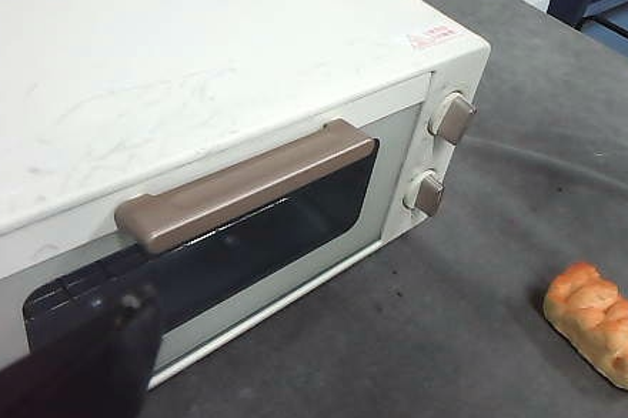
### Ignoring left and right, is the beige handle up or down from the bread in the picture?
up

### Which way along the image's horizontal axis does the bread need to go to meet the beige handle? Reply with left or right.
left

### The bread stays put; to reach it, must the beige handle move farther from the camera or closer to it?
farther

